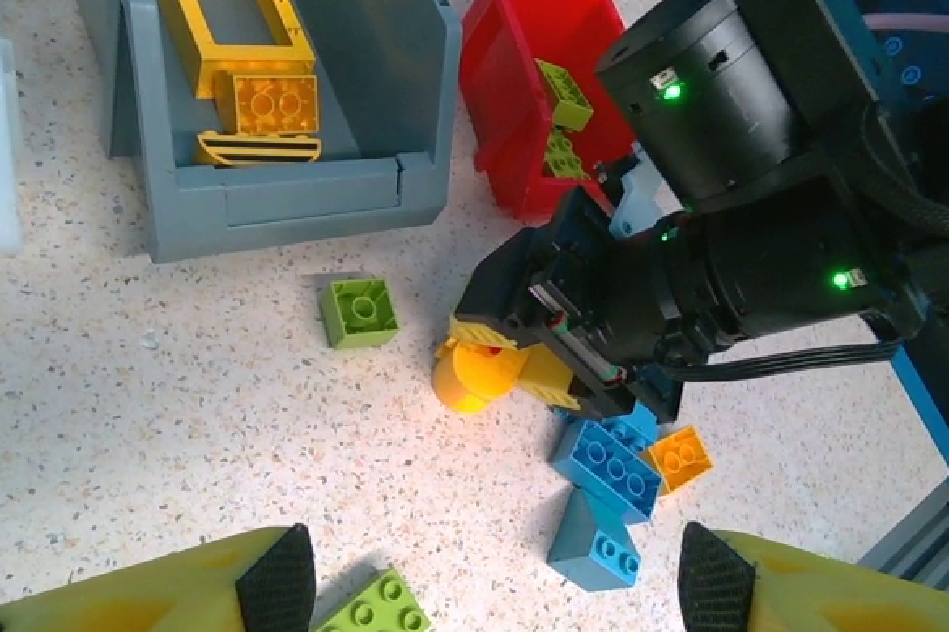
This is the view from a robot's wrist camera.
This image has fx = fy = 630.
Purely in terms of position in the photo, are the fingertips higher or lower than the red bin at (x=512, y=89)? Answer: lower
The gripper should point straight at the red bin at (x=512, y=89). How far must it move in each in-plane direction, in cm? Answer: right: 0.7, then up: 2.6
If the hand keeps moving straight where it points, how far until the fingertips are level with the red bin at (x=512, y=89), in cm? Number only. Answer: 36.9
